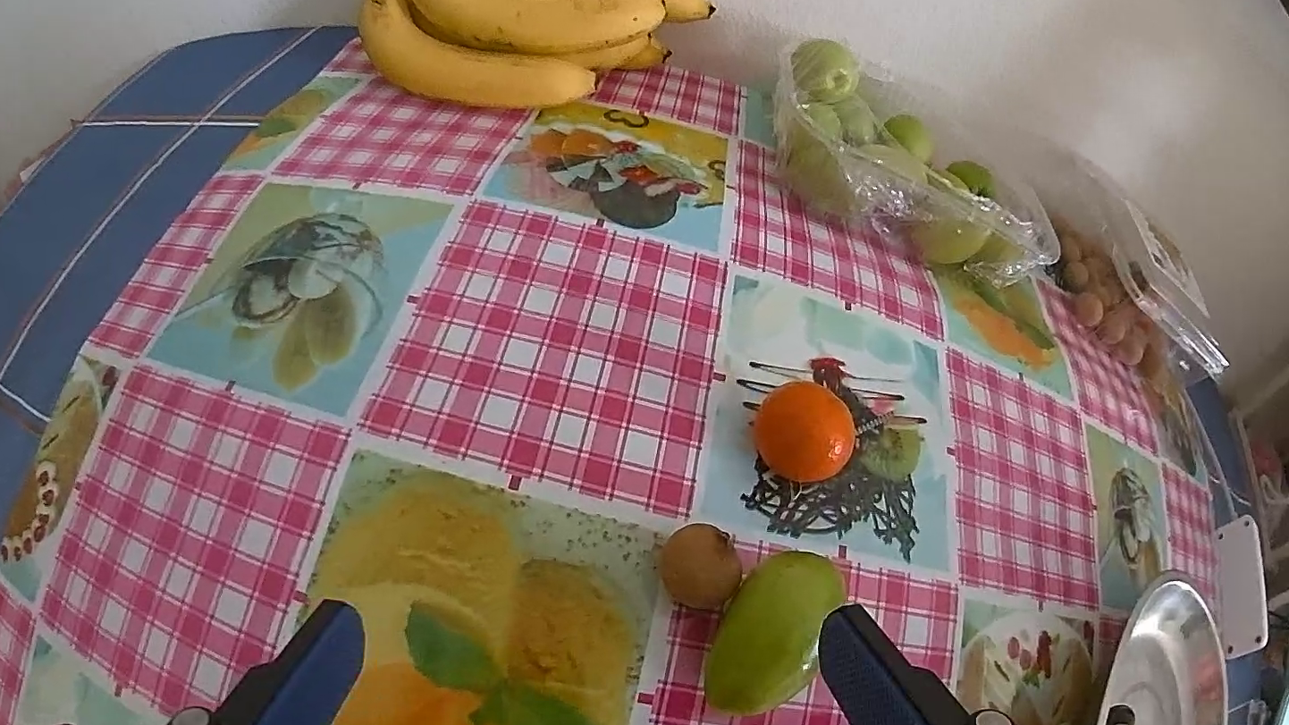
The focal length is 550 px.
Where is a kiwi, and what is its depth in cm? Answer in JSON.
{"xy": [699, 566], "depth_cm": 15.9}
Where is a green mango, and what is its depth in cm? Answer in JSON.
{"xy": [763, 651], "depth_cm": 14.1}
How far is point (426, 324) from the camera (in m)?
0.208
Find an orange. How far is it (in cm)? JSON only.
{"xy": [803, 429], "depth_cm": 17.6}
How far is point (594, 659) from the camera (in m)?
0.164
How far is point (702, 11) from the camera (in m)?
0.264
